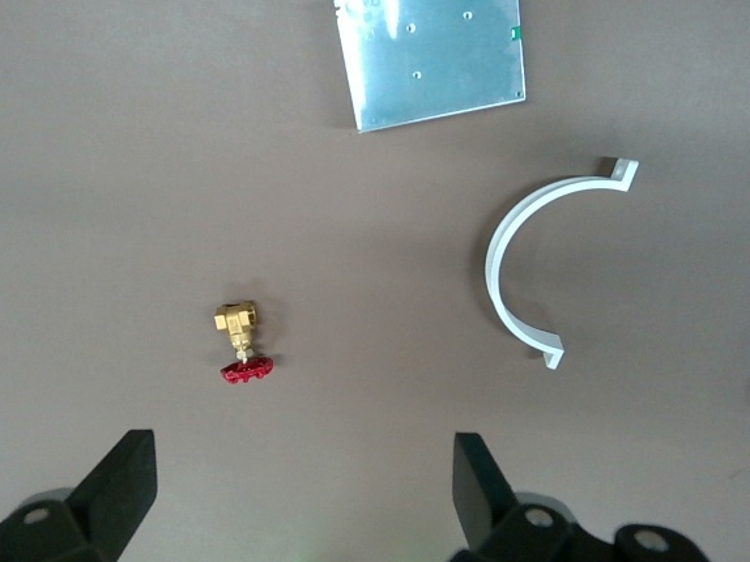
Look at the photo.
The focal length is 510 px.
- The curved white strip sits on which side of the fingers, left or right?
- Right.
- From fingertips to the silver plate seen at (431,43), what's the distance?
- 32.3 cm.
- camera to the curved white strip distance pls
- 47.5 cm.
